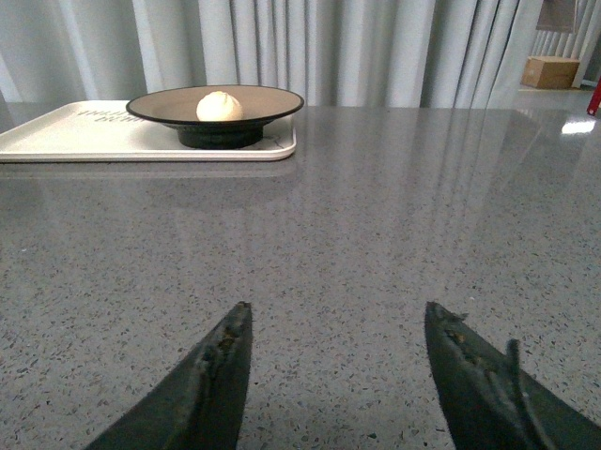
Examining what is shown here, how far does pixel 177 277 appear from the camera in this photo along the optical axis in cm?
25.2

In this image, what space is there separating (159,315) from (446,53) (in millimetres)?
671

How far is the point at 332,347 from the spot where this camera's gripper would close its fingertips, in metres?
0.109

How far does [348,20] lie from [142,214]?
514 millimetres

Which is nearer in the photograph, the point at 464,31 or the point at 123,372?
the point at 123,372

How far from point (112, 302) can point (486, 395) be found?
0.726 ft

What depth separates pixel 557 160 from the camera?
46.3 cm

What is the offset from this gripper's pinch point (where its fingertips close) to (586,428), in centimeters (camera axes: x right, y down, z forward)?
(3.8, 1.0, -4.1)

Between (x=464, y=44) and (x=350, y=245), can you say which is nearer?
(x=350, y=245)

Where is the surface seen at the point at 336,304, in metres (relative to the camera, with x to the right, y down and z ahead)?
(0.022, 0.046, 0.231)

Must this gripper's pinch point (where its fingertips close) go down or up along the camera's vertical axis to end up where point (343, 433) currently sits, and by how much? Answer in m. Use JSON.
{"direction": "down", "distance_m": 0.066}

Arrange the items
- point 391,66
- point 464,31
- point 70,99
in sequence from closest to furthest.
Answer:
point 464,31 < point 391,66 < point 70,99

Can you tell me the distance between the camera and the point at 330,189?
0.379 metres

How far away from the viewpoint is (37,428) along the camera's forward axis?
0.161 meters

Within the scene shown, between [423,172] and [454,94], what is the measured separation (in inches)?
14.51

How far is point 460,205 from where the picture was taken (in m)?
0.350

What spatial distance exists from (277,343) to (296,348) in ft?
0.036

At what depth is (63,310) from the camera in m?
0.224

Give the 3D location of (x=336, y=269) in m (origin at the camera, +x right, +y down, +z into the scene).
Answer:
(0.025, 0.028, 0.263)

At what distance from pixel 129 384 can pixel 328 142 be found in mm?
402

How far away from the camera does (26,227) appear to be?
1.011 ft

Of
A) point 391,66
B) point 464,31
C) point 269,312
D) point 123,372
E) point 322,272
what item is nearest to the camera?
point 123,372

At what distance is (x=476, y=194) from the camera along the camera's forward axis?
1.225ft

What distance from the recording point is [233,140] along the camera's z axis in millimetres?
463

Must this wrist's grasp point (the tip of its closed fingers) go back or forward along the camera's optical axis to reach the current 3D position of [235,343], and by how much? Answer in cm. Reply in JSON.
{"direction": "back", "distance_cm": 1.8}

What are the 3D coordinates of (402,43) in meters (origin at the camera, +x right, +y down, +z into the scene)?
(0.180, -0.331, 0.660)

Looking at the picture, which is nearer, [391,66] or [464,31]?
[464,31]
